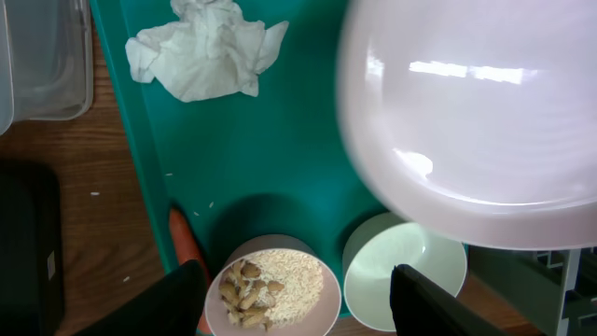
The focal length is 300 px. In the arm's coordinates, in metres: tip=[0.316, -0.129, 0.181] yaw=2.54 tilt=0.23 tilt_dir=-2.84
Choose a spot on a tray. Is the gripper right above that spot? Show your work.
Tray: pixel (239, 154)
Spot straight below the gripper: (269, 151)
Offset right in the image ≈ -0.026 m
Offset up in the image ≈ -0.002 m
Image right, in the arm's axes = (cos(yaw), sin(yaw)) = (cos(2.54), sin(2.54)) = (-0.824, 0.566)
Image up, in the arm's axes = (-sin(yaw), cos(yaw)) = (-0.566, -0.824)
Move = offset right * image right + offset up * image up = -0.026 * (-0.824, 0.566) + (-0.002) * (-0.566, -0.824) = (0.023, -0.013) m
Target = tip + move = (0.316, -0.129) + (0.023, -0.013) = (0.339, -0.142) m
Distance to move = sqrt(0.023^2 + (-0.013)^2) = 0.026 m
Lined up (within 0.02 m)? 0.026 >= 0.02, so no
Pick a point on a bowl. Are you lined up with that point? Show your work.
Bowl: pixel (388, 243)
Spot straight below the gripper: (269, 151)
Offset right in the image ≈ 0.115 m
Offset up in the image ≈ -0.093 m
Image right, in the arm's axes = (cos(yaw), sin(yaw)) = (cos(2.54), sin(2.54)) = (-0.824, 0.566)
Image up, in the arm's axes = (-sin(yaw), cos(yaw)) = (-0.566, -0.824)
Move = offset right * image right + offset up * image up = 0.115 * (-0.824, 0.566) + (-0.093) * (-0.566, -0.824) = (-0.042, 0.142) m
Target = tip + move = (0.316, -0.129) + (-0.042, 0.142) = (0.274, 0.013) m
Distance to move = sqrt((-0.042)^2 + 0.142^2) = 0.148 m
Lined up (within 0.02 m)? 0.148 >= 0.02, so no
